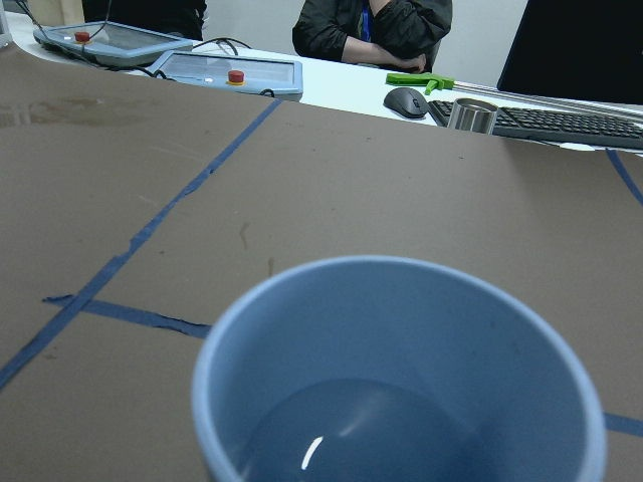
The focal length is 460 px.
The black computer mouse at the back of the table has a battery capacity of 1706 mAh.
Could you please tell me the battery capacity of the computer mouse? 1706 mAh
Which has the lower depth value, the spot at (548, 83) or the spot at (60, 175)? The spot at (60, 175)
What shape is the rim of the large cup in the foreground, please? The rim of the cup is round.
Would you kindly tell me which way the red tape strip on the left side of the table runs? The tape is blue, not red; it runs diagonally.
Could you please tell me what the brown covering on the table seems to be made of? It seems to be made of paper or thin cardboard.
Which one is closer up, the spot at (10, 265) or the spot at (14, 115)? The spot at (10, 265)
From where the camera stands, is the spot at (450, 106) or the spot at (151, 387) closer? The spot at (151, 387)
For this image, determine the depth of the spot located at (372, 24). 1414 mm
